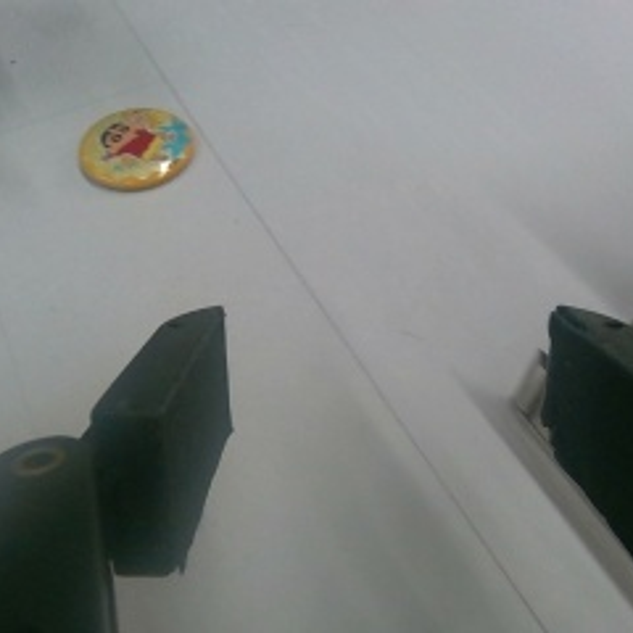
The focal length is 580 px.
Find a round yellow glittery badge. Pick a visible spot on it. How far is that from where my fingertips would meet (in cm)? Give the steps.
Where the fingertips would meet: pixel (382, 349), depth ≈ 11.2 cm
Round yellow glittery badge: pixel (138, 143), depth ≈ 22.1 cm
Ahead = object depth − fingertip depth = 22.1 − 11.2 = 10.9 cm
Right of the fingertips ≈ -8.5 cm
Down from the fingertips ≈ -7.3 cm
Straight-line distance = √(ahead² + right² + down²) = √(10.9² + (-8.5)² + (-7.3)²) = 15.6 cm
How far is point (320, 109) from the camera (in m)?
0.243
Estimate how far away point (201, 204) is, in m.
0.213
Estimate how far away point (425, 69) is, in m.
0.259
